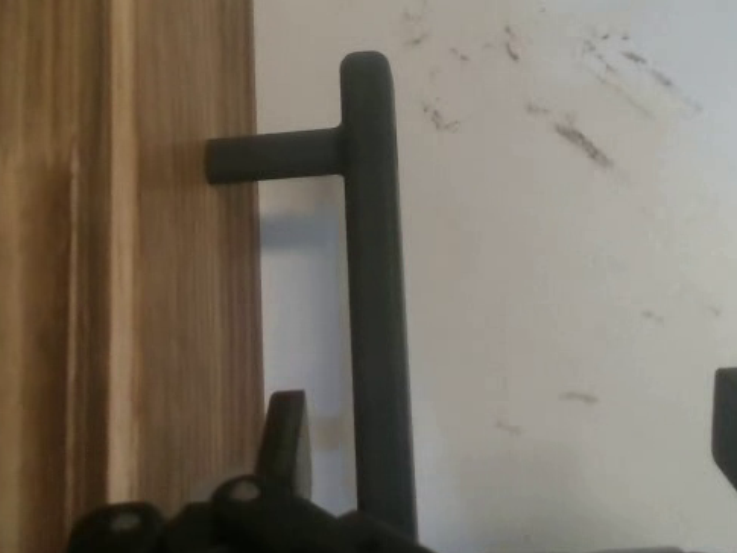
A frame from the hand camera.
From this vantage point, how far off is the black bar handle @ (371,287)? I'd estimate 9.5 inches.
Compute the depth of the spot at (312,41) in camera coordinates. 13.0 inches.
How far into the scene is the spot at (140,348), counting from the camera? Roughly 8.0 inches.
From where this photo was taken, how far away is the spot at (464,102)? 12.6 inches from the camera.
Do you think the spot at (725,183) or the spot at (70,413) is closer to the camera? The spot at (70,413) is nearer the lens.
